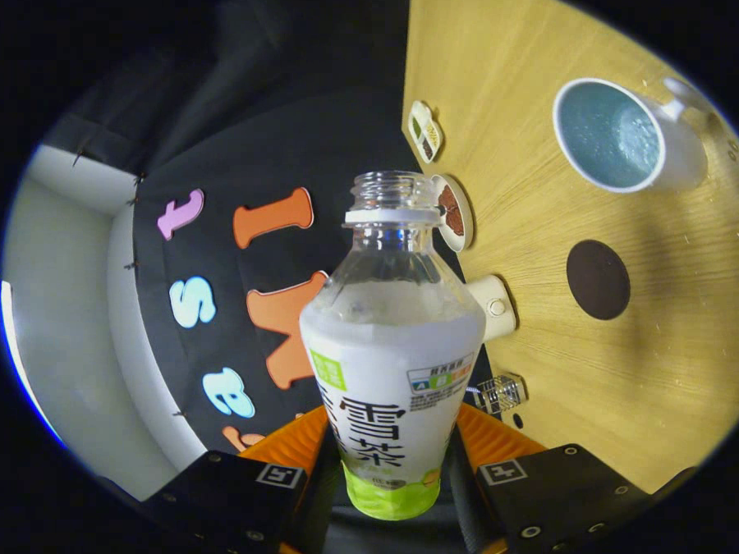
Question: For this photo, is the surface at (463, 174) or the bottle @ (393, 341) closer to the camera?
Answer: The bottle @ (393, 341) is in front.

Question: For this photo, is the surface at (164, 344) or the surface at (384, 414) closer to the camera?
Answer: The surface at (384, 414) is in front.

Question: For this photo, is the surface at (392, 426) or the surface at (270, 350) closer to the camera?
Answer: The surface at (392, 426) is in front.

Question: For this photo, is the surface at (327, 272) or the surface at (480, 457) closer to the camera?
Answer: The surface at (480, 457) is in front.

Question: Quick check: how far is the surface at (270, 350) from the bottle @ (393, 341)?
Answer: Roughly 34.5 inches.

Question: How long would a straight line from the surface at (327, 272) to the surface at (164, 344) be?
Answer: Estimated: 35.2 inches.

